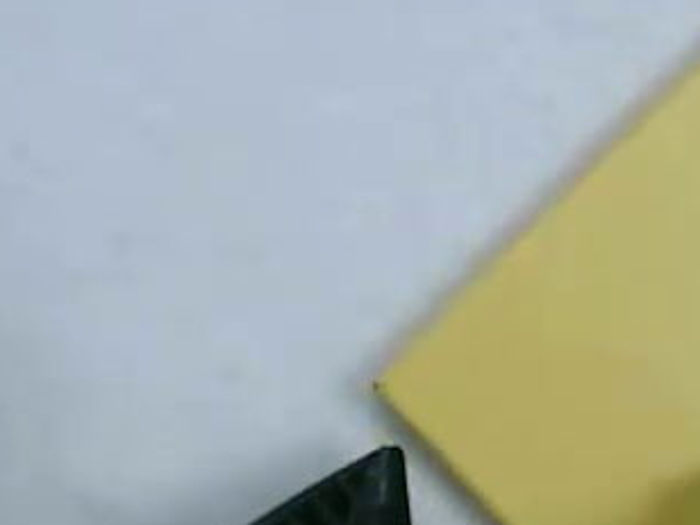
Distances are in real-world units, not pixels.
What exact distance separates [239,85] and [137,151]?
17mm

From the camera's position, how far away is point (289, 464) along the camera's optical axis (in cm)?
14.8

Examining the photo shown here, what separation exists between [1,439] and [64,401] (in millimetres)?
10

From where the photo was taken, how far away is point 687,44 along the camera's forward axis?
14.8cm

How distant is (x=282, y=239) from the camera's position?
14.9cm

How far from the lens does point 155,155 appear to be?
0.150 meters

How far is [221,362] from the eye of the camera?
0.488 ft

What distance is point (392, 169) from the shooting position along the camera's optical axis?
14.8 centimetres

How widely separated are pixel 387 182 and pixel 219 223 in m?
0.025

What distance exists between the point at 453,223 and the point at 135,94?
4.8 cm

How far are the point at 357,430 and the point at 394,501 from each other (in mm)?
25

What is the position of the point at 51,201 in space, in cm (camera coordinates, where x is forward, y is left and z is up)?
(15.1, 4.2, 0.8)

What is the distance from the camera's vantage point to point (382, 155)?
14.8 cm

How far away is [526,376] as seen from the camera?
0.137m

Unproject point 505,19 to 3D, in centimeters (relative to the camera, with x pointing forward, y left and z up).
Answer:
(14.8, -2.2, 3.5)

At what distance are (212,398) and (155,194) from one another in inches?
1.18

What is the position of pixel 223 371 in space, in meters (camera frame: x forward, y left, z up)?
(0.149, 0.018, -0.016)

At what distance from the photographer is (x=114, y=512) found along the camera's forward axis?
0.149m
